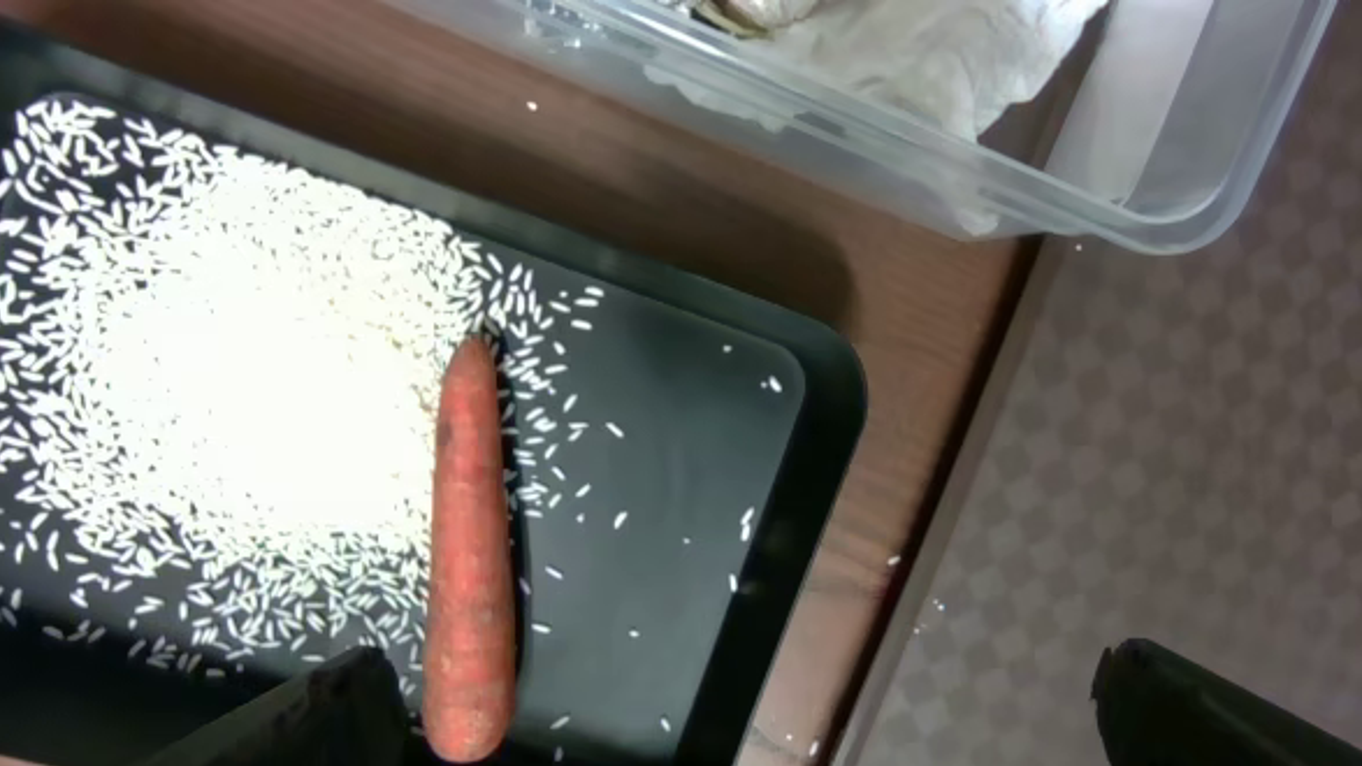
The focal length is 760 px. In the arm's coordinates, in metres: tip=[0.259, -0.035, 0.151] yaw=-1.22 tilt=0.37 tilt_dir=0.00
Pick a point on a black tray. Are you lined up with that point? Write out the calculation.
Black tray: at (734, 444)
Spot straight below the gripper: (676, 468)
Gap right in the image: about 0.019 m
Gap up in the image: about 0.008 m
Image right, in the arm's axes = (cos(yaw), sin(yaw)) = (cos(-1.22), sin(-1.22)) = (0.344, -0.939)
Image up, in the arm's axes = (-sin(yaw), cos(yaw)) = (0.939, 0.344)
Move = gap right * image right + gap up * image up = 0.019 * (0.344, -0.939) + 0.008 * (0.939, 0.344) = (0.014, -0.015) m
Goal = tip + move = (0.259, -0.035) + (0.014, -0.015) = (0.273, -0.050) m
Length of the move = sqrt(0.014^2 + (-0.015)^2) = 0.021 m
Lined up (within 0.02 m)? 0.021 >= 0.02, so no
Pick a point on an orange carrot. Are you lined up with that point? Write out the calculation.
Orange carrot: at (472, 606)
Spot straight below the gripper: (676, 468)
Gap right in the image: about -0.063 m
Gap up in the image: about -0.039 m
Image right, in the arm's axes = (cos(yaw), sin(yaw)) = (cos(-1.22), sin(-1.22)) = (0.344, -0.939)
Image up, in the arm's axes = (-sin(yaw), cos(yaw)) = (0.939, 0.344)
Move = gap right * image right + gap up * image up = -0.063 * (0.344, -0.939) + (-0.039) * (0.939, 0.344) = (-0.058, 0.046) m
Goal = tip + move = (0.259, -0.035) + (-0.058, 0.046) = (0.201, 0.011) m
Length of the move = sqrt((-0.058)^2 + 0.046^2) = 0.074 m
Lined up (within 0.02 m)? 0.074 >= 0.02, so no
